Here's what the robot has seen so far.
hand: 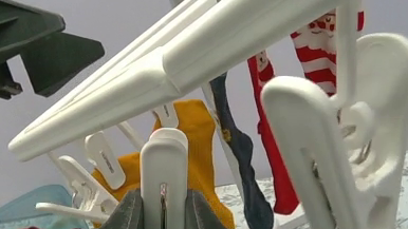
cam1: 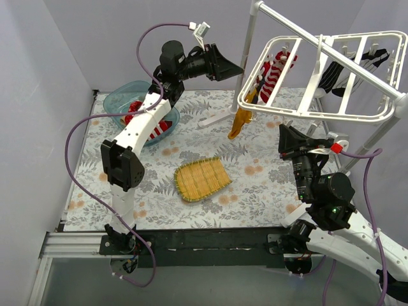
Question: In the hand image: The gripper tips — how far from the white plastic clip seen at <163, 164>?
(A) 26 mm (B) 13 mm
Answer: (A)

